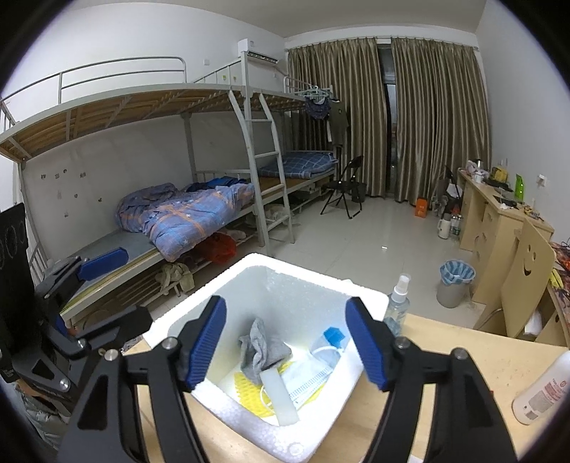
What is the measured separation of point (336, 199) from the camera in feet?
10.35

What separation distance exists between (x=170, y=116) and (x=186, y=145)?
1.308 feet

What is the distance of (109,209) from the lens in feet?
5.11

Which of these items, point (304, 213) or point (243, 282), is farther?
point (304, 213)

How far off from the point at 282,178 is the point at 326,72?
2.44 meters

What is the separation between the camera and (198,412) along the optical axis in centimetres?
21.7

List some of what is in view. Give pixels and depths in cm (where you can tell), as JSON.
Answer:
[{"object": "desk", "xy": [475, 343]}, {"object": "grey cloth", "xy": [262, 351], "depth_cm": 24.6}]

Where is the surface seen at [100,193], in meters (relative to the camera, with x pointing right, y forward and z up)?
(-1.716, 1.452, 0.458)

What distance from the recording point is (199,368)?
0.07 metres

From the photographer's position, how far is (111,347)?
0.258 feet

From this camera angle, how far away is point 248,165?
2.99 meters

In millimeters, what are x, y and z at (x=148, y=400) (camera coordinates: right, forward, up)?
(-211, 218, -243)

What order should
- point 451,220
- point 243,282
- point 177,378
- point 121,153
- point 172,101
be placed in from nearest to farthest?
point 177,378, point 243,282, point 172,101, point 121,153, point 451,220

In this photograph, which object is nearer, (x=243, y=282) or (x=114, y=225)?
(x=243, y=282)

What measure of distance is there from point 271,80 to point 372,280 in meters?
3.34

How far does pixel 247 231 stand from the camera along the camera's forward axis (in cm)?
222.9

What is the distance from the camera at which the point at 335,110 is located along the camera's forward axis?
2690 mm

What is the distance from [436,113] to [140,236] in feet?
12.45
